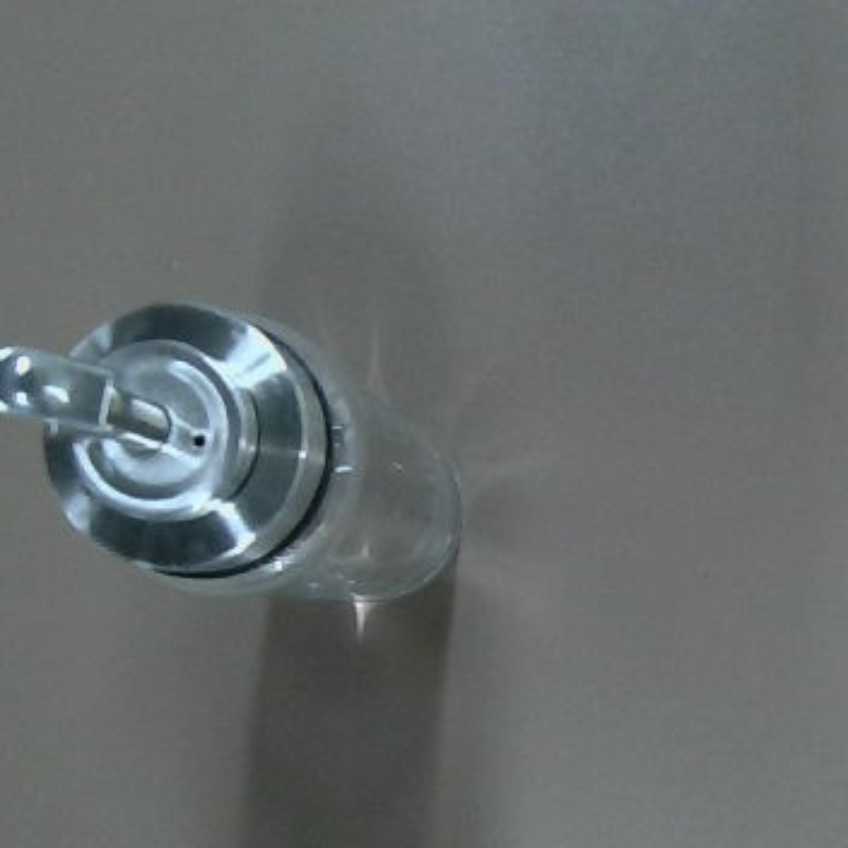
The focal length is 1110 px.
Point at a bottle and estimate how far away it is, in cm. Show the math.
Pixel: (213, 456)
Endpoints: (215, 594), (229, 314)
Size in pixels = sqrt((229 - 215)**2 + (594 - 314)**2) = 280 px
True size ~ 5.6 cm
Depth = focal length * true size / size in pixels = 1110 * 5.6 / 280 = 22.2 cm
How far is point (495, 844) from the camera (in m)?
0.371
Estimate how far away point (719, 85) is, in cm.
37.0
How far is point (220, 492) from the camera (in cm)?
20.5
